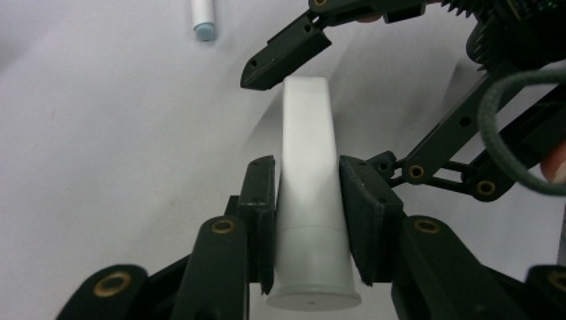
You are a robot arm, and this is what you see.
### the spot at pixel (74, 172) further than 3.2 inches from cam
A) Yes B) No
A)

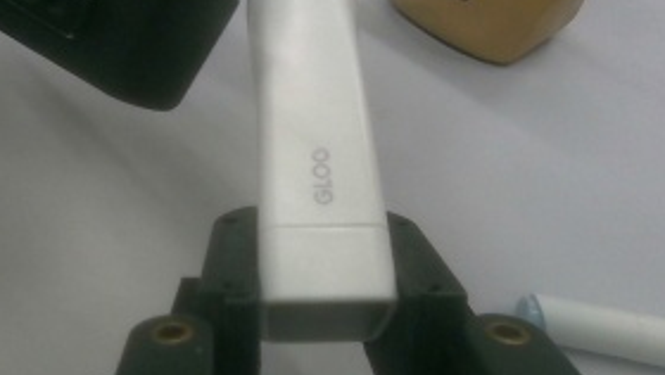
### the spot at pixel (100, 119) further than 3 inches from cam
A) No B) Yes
B)

